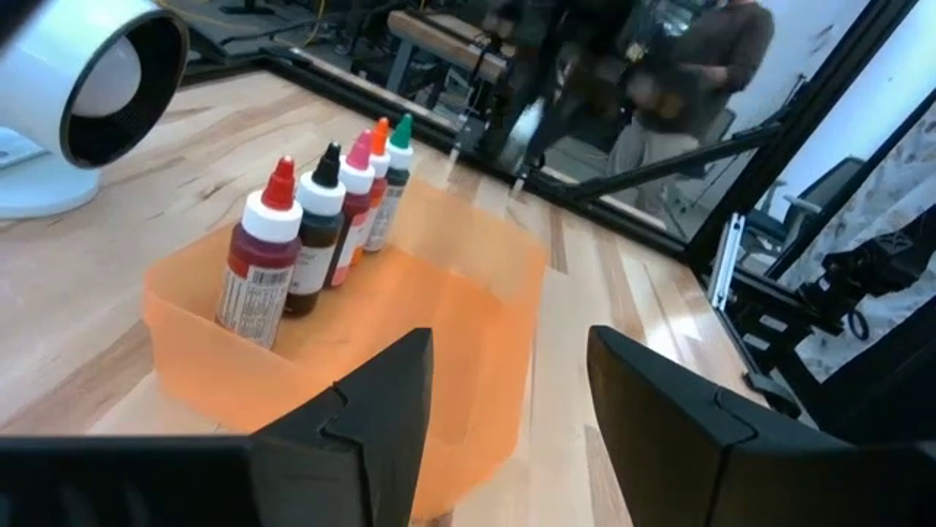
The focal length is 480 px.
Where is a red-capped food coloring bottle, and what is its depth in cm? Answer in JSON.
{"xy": [265, 239], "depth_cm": 23.6}
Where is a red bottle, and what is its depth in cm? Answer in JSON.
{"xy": [356, 173], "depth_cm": 31.0}
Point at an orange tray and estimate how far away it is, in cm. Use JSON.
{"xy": [454, 278], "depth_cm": 44.7}
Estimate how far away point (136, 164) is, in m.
0.388
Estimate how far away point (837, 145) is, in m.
3.116
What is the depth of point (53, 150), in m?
0.259
